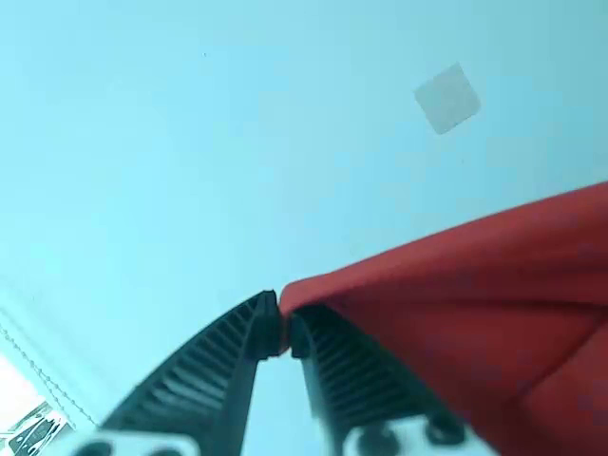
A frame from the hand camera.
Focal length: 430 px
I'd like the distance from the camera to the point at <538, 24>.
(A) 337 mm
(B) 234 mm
(A) 337 mm

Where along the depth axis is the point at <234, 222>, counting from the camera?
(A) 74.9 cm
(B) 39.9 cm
(B) 39.9 cm

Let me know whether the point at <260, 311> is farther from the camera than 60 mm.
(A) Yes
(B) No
(A) Yes

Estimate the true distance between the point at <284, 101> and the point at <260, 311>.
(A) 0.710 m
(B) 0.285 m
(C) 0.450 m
(B) 0.285 m

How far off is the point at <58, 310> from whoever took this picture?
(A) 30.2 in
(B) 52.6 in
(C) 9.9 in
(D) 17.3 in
(D) 17.3 in

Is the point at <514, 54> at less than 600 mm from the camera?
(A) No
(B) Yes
(B) Yes

